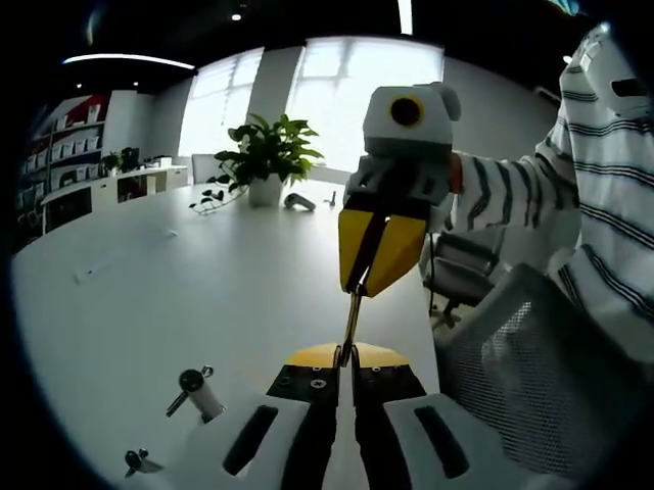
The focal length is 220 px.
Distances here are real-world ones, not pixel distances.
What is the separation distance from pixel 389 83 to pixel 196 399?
8.866 ft

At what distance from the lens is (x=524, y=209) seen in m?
0.23

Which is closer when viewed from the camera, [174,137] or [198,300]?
[198,300]

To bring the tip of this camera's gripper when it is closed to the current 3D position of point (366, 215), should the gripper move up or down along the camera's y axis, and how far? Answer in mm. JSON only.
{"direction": "up", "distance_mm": 78}

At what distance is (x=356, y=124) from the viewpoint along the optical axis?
6.899 feet

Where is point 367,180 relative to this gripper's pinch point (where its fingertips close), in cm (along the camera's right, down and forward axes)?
(1.6, -11.2, 4.3)

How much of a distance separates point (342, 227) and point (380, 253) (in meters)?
0.03

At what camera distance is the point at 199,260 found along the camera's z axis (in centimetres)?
34.0

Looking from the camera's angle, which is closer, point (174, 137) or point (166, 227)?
point (166, 227)

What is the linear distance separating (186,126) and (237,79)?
130.8cm

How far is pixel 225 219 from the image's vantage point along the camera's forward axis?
0.56 meters

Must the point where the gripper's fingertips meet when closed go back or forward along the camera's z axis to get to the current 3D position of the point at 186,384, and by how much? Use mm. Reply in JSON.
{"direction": "back", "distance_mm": 25}

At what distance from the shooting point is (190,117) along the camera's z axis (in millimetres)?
2546

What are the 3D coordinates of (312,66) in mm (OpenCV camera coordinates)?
(-371, -2257, 1937)

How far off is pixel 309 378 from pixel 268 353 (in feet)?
0.51

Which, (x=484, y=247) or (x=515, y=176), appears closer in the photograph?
(x=515, y=176)

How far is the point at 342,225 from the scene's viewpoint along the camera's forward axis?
12.2cm

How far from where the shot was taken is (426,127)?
14.0 cm

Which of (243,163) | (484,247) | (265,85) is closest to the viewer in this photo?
(243,163)

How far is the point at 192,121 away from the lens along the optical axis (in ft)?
8.42

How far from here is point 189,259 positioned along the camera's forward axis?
0.33m

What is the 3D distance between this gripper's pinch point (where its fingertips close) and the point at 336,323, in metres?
0.17

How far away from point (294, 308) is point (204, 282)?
0.15 m

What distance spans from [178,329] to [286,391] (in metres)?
0.22

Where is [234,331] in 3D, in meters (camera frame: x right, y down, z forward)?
(-0.128, 0.096, 0.221)

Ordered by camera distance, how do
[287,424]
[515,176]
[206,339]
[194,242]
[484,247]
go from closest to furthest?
[287,424], [206,339], [515,176], [194,242], [484,247]

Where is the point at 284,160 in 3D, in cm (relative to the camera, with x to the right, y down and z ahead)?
(-20.4, -31.7, 70.3)
